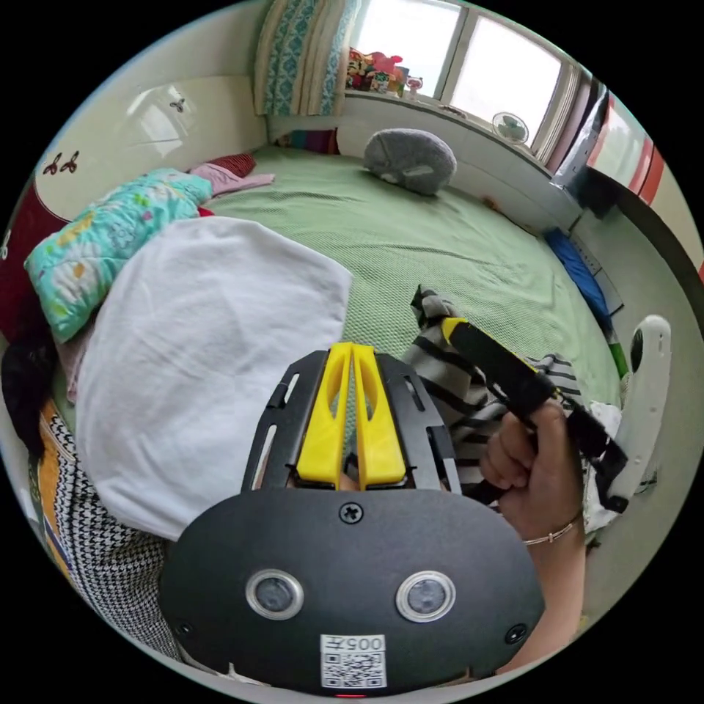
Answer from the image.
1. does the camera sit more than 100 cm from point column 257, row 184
Nope.
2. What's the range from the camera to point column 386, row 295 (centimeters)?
The depth is 39.3 cm.
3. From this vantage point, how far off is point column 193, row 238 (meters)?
Its depth is about 0.173 m.
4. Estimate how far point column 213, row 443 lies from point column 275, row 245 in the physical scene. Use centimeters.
Best guess: 22.9 cm.
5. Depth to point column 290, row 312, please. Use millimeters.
Its depth is about 229 mm.
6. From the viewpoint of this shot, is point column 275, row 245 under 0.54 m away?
Yep.
